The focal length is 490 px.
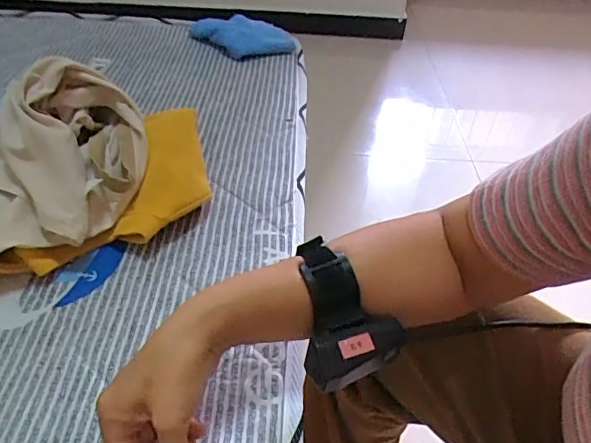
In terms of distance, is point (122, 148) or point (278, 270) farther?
point (122, 148)

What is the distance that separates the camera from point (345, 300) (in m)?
0.345

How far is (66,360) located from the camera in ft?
1.284

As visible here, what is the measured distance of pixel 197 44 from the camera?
2.669ft

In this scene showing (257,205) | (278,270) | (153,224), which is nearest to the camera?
(278,270)

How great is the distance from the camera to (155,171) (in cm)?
47.2

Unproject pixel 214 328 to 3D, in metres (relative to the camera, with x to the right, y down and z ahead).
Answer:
(-0.051, 0.067, 0.306)

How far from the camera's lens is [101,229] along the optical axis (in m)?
0.470

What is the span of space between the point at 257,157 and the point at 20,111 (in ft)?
0.840

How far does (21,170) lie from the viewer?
0.429 metres

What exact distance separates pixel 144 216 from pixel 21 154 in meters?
0.118

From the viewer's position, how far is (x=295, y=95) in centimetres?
72.0

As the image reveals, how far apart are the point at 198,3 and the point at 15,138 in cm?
181.3

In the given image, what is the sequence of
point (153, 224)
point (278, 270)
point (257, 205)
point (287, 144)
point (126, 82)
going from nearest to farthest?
point (278, 270), point (153, 224), point (257, 205), point (287, 144), point (126, 82)

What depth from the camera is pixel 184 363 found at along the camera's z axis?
29.1 centimetres

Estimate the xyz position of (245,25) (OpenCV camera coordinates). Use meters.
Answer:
(-0.082, -0.320, 0.805)

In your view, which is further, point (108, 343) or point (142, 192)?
point (142, 192)

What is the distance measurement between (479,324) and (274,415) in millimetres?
175

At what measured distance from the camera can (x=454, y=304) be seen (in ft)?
1.210

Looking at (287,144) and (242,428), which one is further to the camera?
(287,144)

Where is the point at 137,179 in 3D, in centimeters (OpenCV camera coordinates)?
(-14.9, -4.0, 46.0)

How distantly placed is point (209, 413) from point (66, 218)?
0.698 feet
